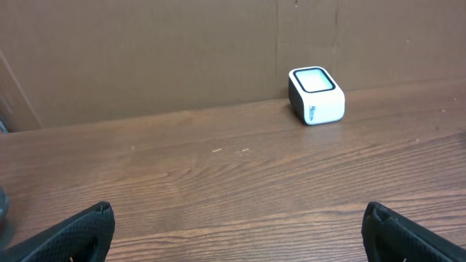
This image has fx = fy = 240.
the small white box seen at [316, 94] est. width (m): 0.112
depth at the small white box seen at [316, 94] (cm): 47.8
